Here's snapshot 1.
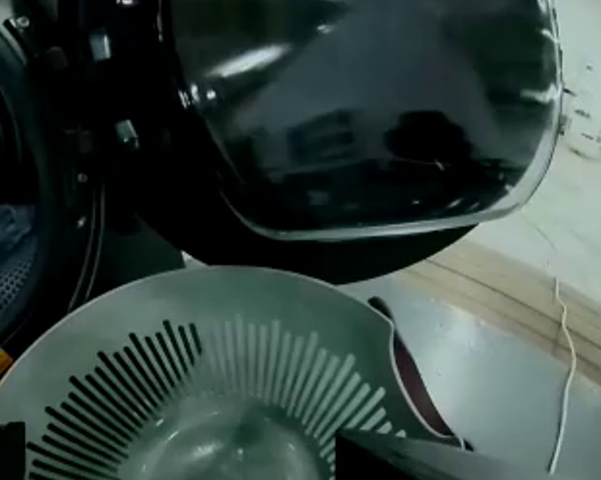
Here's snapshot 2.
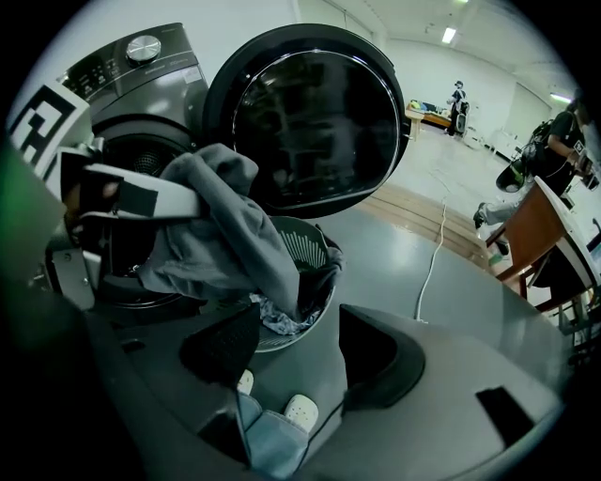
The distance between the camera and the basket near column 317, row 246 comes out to 40 cm.
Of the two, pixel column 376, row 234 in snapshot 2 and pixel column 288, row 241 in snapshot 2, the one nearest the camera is pixel column 288, row 241 in snapshot 2.
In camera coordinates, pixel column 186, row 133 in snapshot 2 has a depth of 21 cm.
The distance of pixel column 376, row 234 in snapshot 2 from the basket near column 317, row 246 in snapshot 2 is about 40 cm.
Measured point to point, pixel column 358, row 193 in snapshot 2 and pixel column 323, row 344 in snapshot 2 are 49 cm apart.
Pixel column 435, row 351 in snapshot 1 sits 57 cm from the camera.
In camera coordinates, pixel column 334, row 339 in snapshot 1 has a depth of 27 cm.
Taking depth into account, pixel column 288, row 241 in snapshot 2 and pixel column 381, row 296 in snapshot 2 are 41 cm apart.
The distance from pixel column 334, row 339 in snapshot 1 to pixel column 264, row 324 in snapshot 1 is 7 cm.
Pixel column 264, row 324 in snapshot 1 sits 30 cm from the camera.
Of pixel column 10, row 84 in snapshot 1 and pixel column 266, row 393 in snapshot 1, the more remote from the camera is pixel column 266, row 393 in snapshot 1.
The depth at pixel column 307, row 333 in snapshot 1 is 29 cm.
